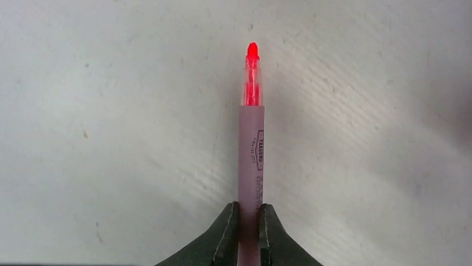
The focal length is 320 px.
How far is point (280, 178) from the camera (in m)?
0.17
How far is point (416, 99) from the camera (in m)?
0.16
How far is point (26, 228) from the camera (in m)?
0.18
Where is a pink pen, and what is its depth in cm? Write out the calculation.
Position in the image: (252, 109)
Opposite edges: (239, 159), (264, 159)
Size in the image = 264 - 239 = 25 px
Real size ≈ 1.0 cm
Depth = focal length × real size / size in the image = 320 × 1.0 / 25 = 12.8 cm
